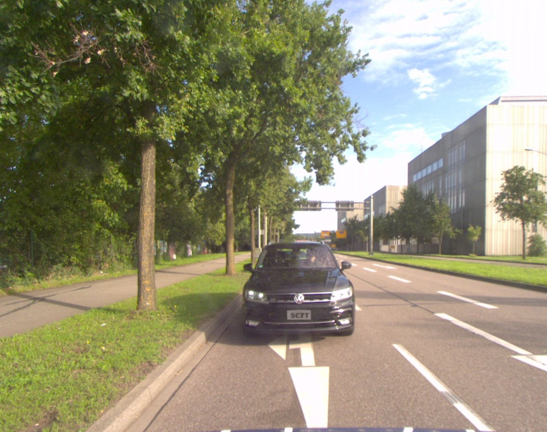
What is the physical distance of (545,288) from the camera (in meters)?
10.4

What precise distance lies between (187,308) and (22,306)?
159 inches

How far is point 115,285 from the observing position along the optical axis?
43.3ft

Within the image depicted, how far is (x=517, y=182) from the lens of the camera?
34.5 metres

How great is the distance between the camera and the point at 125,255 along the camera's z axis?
58.5ft

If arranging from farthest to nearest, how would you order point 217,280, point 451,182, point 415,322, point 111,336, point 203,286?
point 451,182
point 217,280
point 203,286
point 415,322
point 111,336

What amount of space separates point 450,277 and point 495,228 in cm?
4562

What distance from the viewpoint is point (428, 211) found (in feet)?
214

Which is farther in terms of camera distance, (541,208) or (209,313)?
(541,208)

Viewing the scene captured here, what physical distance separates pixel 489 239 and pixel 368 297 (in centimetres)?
5269

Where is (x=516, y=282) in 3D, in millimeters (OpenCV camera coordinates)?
(8596, 2336, 11910)

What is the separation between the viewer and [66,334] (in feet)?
20.7

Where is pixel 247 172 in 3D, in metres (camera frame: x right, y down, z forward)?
(-1.31, -2.22, 18.96)

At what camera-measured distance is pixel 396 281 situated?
14.8 metres

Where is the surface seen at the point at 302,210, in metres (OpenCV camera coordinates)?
(3.54, -0.49, 42.14)

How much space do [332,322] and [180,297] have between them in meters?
6.74

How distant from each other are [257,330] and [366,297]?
670cm

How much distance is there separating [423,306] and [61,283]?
11587 mm

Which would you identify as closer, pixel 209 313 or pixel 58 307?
pixel 209 313

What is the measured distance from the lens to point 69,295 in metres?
10.6

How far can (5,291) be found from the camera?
9931 millimetres

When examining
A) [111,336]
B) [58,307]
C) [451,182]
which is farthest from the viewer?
[451,182]
